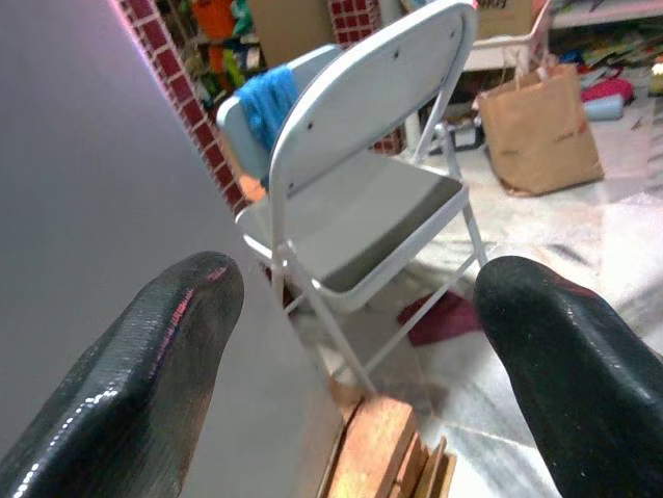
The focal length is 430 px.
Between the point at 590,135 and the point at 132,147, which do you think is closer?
the point at 132,147

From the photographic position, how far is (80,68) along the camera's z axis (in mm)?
290

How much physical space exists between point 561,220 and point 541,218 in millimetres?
50

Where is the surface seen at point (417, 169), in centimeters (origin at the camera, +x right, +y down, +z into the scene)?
(17.1, -15.8, 84.8)

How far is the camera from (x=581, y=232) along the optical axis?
43.56 inches

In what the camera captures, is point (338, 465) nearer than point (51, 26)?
No

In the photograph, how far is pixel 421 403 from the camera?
0.887 m

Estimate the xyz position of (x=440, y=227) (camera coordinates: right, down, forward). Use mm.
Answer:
(197, -39, 770)

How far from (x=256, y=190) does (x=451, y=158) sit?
1.412 ft

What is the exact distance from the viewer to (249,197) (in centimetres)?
97.5

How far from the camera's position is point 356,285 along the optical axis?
67.1 centimetres

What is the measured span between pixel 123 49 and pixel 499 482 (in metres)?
0.848

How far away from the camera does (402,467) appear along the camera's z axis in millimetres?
690

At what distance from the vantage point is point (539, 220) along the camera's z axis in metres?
1.175

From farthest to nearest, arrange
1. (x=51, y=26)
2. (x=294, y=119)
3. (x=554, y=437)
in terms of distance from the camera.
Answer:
(x=294, y=119)
(x=51, y=26)
(x=554, y=437)

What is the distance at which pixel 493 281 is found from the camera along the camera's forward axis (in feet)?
0.314

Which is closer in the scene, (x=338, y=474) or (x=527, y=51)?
(x=338, y=474)

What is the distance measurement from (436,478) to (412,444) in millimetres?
121

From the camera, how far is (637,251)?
101.6 centimetres

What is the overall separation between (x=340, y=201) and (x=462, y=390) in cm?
47.1

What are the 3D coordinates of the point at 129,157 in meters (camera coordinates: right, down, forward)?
(-0.155, -0.070, 0.325)

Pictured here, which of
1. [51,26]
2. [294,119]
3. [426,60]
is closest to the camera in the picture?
[51,26]

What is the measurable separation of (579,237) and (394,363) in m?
0.596
